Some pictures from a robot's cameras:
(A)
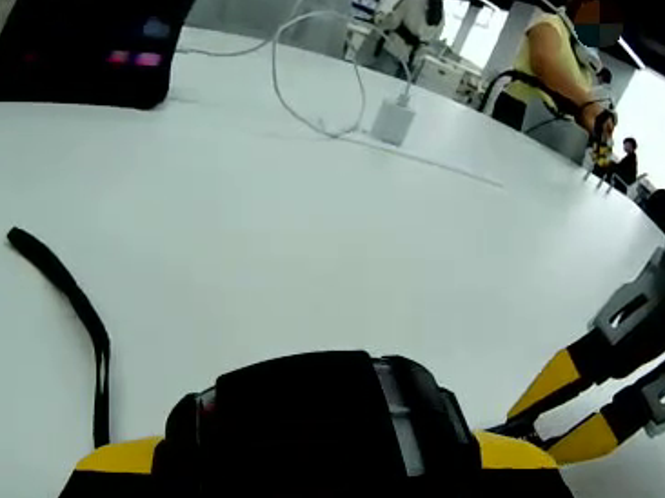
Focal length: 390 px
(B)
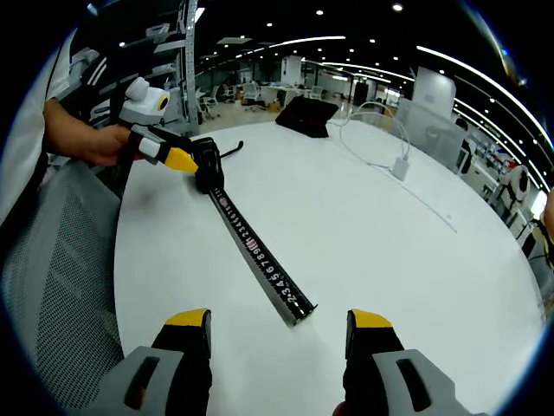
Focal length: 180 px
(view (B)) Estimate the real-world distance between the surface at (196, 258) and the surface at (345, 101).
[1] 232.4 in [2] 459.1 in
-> 1
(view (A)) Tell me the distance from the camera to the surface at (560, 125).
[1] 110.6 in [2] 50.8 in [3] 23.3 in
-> 2
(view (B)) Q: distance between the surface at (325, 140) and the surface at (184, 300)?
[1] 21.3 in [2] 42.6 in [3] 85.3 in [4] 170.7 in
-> 1
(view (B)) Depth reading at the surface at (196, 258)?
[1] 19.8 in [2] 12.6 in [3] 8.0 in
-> 3
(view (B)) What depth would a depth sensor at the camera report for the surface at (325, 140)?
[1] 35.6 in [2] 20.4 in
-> 2
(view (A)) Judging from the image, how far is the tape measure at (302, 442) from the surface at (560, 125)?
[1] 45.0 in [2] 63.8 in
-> 2
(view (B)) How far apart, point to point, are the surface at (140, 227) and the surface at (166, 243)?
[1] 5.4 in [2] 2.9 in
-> 2
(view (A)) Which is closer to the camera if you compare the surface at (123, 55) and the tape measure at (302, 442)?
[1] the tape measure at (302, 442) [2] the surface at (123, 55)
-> 1
